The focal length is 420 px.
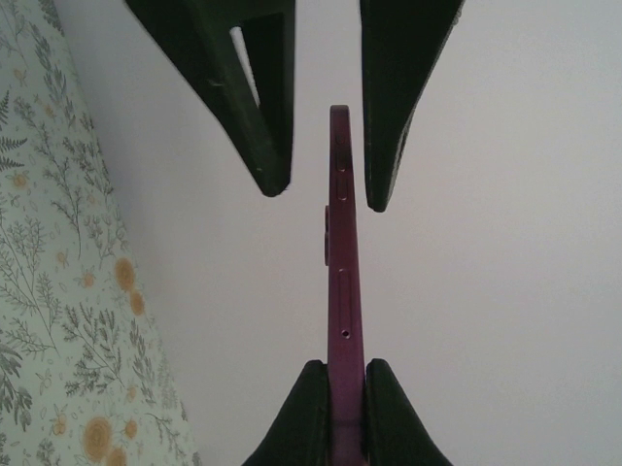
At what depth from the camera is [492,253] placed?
0.498 meters

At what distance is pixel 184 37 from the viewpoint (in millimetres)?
107

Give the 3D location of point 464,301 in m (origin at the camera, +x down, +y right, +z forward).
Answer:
(0.087, 0.195, 0.516)

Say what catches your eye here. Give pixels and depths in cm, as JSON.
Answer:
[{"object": "magenta phone", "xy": [341, 273], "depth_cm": 10.0}]

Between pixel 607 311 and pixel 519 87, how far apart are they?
0.300m

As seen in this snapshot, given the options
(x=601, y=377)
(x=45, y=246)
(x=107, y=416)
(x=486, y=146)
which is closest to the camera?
(x=45, y=246)

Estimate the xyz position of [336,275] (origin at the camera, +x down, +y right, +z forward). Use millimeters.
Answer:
(10, 6, 100)

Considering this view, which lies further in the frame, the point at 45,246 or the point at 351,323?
the point at 45,246

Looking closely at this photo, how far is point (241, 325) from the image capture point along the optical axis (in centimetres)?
55.6

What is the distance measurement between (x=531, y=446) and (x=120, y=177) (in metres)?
0.650

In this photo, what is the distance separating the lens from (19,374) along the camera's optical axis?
349mm

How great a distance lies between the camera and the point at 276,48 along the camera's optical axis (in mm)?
145

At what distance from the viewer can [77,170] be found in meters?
0.471

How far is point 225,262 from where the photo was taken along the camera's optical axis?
21.25 inches

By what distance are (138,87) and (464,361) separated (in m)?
0.528

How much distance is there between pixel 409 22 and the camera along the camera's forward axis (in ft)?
0.290

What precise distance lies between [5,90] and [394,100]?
1.402ft

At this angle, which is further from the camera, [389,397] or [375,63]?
[375,63]
